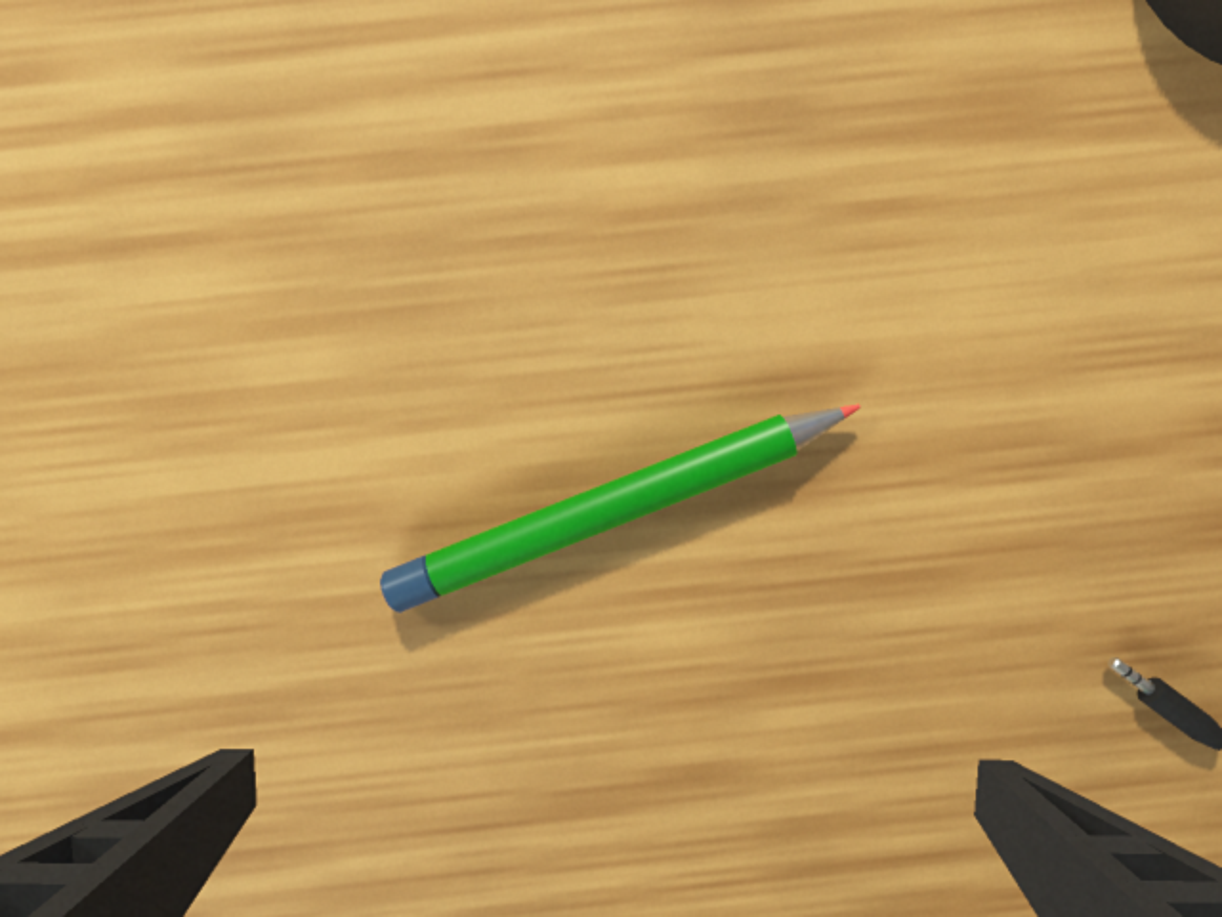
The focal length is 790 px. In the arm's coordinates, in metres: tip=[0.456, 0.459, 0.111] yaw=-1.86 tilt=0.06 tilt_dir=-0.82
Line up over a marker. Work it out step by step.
Marker: at (604, 507)
Going straight down, the gripper lands at: (604, 549)
Gap right in the picture ~ 0.000 m
Gap up in the picture ~ 0.014 m
Picture right, in the arm's axes = (cos(yaw), sin(yaw)) = (cos(-1.86), sin(-1.86)) = (-0.285, -0.958)
Picture up, in the arm's axes = (-sin(yaw), cos(yaw)) = (0.958, -0.285)
Move = gap right * picture right + gap up * picture up = 0.000 * (-0.285, -0.958) + 0.014 * (0.958, -0.285) = (0.013, -0.004) m
Goal = tip + move = (0.456, 0.459) + (0.013, -0.004) = (0.469, 0.455) m
Length of the move = sqrt(0.013**2 + (-0.004)**2) = 0.014 m
Lined up to begin with (within 0.02 m)? 0.014 < 0.02, so yes
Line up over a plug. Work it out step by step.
Plug: at (1171, 705)
Going straight down, the gripper lands at: (604, 549)
Gap right in the picture ~ 0.154 m
Gap up in the picture ~ -0.041 m
Picture right, in the arm's axes = (cos(yaw), sin(yaw)) = (cos(-1.86), sin(-1.86)) = (-0.285, -0.958)
Picture up, in the arm's axes = (-sin(yaw), cos(yaw)) = (0.958, -0.285)
Move = gap right * picture right + gap up * picture up = 0.154 * (-0.285, -0.958) + (-0.041) * (0.958, -0.285) = (-0.083, -0.136) m
Goal = tip + move = (0.456, 0.459) + (-0.083, -0.136) = (0.373, 0.323) m
Length of the move = sqrt((-0.083)**2 + (-0.136)**2) = 0.159 m
Lined up to begin with (within 0.02 m)? 0.159 >= 0.02, so no
